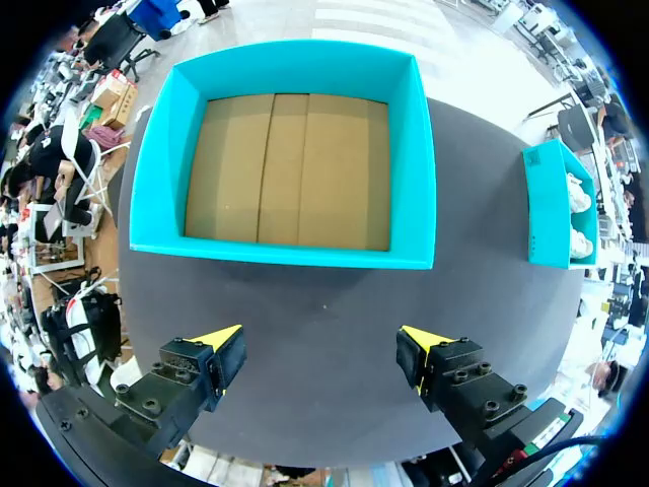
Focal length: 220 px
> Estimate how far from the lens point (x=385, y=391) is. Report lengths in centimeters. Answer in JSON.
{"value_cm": 36.3}
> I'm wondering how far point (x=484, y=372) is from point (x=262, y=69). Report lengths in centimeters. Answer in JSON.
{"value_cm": 41.6}
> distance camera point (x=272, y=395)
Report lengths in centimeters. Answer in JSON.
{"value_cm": 35.9}
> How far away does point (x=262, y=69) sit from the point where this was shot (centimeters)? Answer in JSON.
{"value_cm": 24.6}
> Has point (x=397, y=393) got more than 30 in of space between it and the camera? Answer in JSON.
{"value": false}
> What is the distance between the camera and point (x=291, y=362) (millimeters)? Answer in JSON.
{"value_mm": 354}
